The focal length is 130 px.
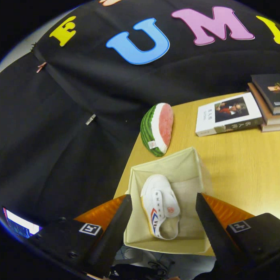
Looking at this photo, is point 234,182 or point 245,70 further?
point 245,70

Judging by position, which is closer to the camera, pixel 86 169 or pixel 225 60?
pixel 225 60

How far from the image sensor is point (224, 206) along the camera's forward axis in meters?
0.089

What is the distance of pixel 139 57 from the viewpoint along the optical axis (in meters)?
0.612

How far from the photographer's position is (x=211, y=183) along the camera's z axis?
35.3 cm

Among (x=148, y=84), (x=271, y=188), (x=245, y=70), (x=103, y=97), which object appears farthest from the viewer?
(x=103, y=97)

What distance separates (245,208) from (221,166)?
0.609 feet

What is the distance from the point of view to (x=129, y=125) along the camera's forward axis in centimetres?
107.4

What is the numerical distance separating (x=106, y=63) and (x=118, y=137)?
69.8 cm

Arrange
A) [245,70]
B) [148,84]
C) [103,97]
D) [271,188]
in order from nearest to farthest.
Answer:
[271,188], [245,70], [148,84], [103,97]

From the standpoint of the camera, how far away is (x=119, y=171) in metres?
1.107

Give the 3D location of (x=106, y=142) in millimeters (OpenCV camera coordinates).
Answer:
(-283, 27, 1085)

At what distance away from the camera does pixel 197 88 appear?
67.3cm

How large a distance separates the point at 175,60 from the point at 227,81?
0.326 meters

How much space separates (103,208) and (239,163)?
16.46 inches

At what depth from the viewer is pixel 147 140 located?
581 millimetres

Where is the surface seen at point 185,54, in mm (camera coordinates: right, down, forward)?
(208, -530, 528)

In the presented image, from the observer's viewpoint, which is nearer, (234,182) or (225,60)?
(234,182)

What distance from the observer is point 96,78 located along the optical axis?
0.769 m

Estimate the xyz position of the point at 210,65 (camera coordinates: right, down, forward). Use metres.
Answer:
(0.355, -0.474, 0.526)

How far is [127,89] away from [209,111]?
0.546 m

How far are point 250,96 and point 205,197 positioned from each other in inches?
20.75

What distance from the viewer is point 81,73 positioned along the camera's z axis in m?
0.746
